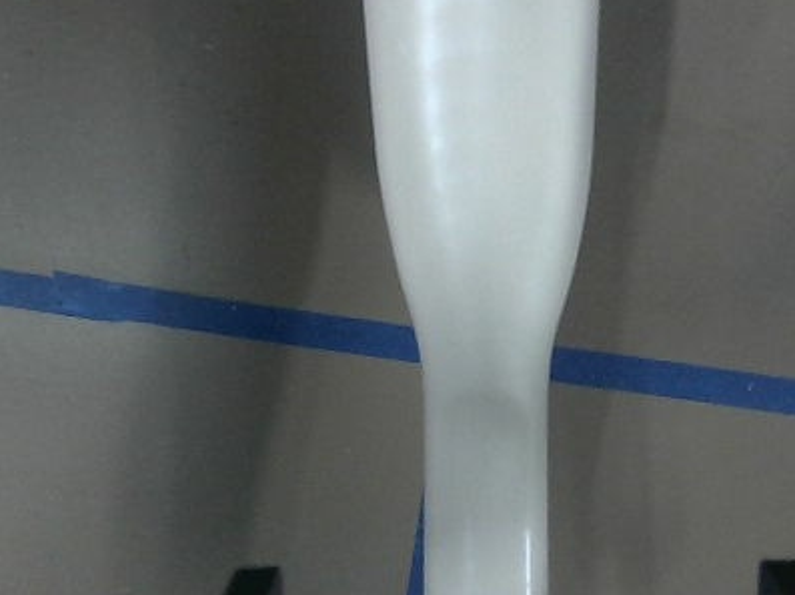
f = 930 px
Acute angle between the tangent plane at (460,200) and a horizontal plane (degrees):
6 deg
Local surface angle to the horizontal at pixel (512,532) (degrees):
23 deg
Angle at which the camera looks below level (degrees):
66 deg
